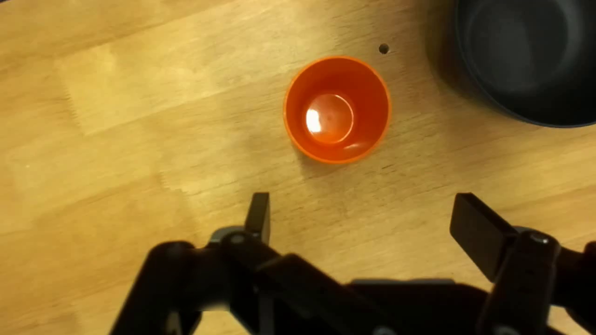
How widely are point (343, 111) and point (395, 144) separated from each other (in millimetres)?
59

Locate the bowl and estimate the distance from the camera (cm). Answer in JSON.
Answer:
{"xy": [517, 51], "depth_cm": 31.9}

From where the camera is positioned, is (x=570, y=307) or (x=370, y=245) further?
(x=370, y=245)

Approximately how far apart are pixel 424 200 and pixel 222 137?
0.675 ft

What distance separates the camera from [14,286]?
34.7 centimetres

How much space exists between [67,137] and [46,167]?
37mm

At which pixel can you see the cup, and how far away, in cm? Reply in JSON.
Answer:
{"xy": [335, 110], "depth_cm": 32.5}

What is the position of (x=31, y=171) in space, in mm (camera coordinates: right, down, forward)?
(-264, 3, 338)

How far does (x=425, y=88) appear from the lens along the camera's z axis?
0.325 meters

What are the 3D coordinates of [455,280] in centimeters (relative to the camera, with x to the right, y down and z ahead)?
(15.4, 11.0, 33.7)

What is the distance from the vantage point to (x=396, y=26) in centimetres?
32.2

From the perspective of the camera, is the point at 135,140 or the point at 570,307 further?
the point at 135,140

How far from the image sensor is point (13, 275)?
346 mm

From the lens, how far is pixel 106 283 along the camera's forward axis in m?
0.344

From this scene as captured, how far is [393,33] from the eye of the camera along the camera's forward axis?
32.3 cm

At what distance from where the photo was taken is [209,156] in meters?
0.333

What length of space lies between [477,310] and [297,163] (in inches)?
10.02

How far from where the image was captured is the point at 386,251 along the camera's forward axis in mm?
337

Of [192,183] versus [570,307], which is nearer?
[570,307]
